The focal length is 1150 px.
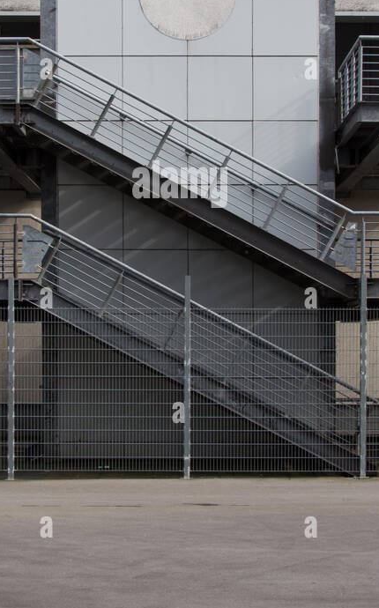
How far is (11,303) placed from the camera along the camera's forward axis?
14.7 meters

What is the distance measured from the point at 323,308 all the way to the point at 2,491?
511 cm

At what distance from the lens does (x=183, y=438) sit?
15756mm

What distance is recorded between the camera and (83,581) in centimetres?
905

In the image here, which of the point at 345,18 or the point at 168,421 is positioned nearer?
the point at 168,421

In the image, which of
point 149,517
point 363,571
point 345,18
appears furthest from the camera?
point 345,18

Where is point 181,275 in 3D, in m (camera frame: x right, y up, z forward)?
(-0.13, 0.43, 17.15)

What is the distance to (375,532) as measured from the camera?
36.5 feet

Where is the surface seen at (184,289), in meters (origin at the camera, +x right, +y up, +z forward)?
(-0.07, 0.21, 16.20)

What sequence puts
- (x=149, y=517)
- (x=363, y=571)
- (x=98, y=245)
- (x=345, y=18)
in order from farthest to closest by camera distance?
(x=345, y=18), (x=98, y=245), (x=149, y=517), (x=363, y=571)

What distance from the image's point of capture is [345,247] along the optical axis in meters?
16.9

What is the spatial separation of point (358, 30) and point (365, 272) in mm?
7698

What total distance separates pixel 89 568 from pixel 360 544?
8.44 ft

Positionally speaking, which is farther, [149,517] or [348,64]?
[348,64]

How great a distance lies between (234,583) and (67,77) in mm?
10197

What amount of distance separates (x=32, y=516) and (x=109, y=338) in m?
3.24

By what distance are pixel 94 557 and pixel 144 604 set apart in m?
1.77

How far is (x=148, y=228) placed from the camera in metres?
17.2

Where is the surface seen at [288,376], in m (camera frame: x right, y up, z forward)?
(1.31, -0.95, 15.25)

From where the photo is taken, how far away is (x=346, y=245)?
1734cm

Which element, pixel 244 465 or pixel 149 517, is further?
pixel 244 465

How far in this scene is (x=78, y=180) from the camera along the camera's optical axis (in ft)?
56.5

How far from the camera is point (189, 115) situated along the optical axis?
682 inches
